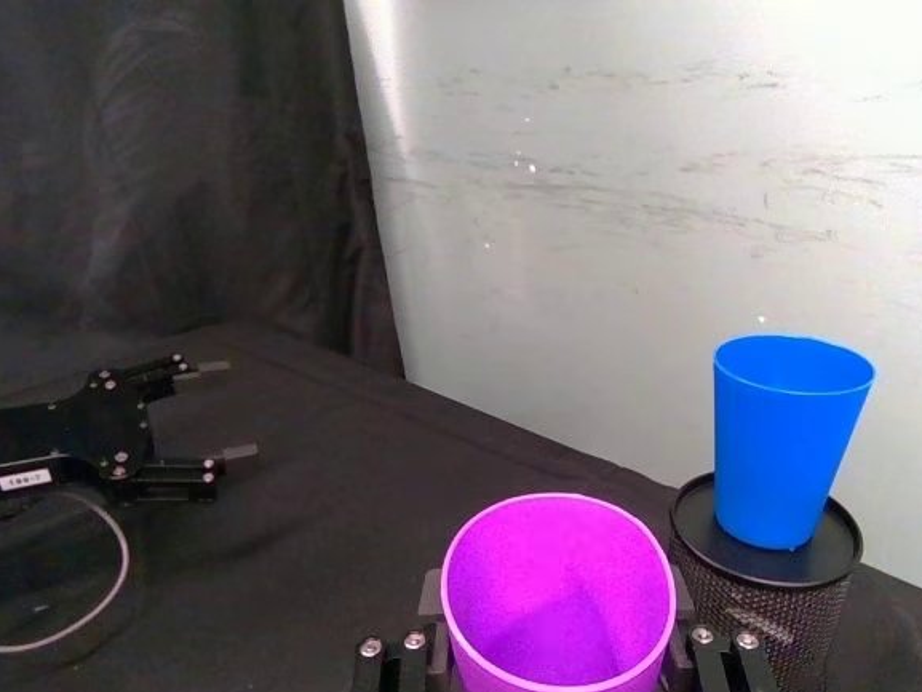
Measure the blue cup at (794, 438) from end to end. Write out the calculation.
True span: about 9.5 cm
Edges: (794, 338), (794, 547)
Span in the image = 547 - 338 = 209 px
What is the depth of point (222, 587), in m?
0.402
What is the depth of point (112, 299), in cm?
76.3
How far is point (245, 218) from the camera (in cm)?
83.0
